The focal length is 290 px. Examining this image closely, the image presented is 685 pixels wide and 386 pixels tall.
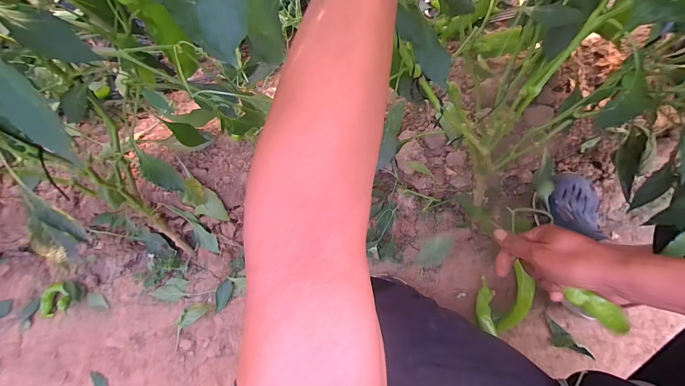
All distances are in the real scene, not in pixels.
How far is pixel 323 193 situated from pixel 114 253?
0.805 metres

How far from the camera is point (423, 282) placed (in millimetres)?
663

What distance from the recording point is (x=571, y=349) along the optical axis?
2.046 feet

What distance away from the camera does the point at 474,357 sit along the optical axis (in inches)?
11.36

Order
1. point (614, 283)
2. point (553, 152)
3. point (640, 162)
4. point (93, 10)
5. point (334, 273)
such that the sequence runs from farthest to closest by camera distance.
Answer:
point (553, 152), point (640, 162), point (93, 10), point (614, 283), point (334, 273)

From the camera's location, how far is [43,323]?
733 millimetres

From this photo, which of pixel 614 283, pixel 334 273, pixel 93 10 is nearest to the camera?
pixel 334 273

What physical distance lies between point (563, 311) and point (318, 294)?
0.702 metres

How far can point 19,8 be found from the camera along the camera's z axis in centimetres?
26.1

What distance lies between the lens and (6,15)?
252 mm

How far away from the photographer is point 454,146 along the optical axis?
1.961 feet

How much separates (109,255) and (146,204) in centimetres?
23.2

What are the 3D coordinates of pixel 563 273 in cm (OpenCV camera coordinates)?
(24.1, 8.8, 32.2)

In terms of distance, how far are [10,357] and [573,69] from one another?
1.512 m

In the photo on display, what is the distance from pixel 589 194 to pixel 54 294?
1.257 m

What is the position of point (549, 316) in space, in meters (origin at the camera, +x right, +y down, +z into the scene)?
(0.447, 0.266, 0.636)

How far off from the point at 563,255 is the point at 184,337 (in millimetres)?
797

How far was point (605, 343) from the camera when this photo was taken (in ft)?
2.058

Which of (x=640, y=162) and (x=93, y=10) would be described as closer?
(x=93, y=10)

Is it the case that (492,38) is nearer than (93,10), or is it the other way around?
(93,10)

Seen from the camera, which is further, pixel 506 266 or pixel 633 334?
pixel 633 334

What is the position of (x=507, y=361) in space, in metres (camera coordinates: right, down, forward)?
(0.181, 0.185, 0.323)

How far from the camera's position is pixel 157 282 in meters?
0.733
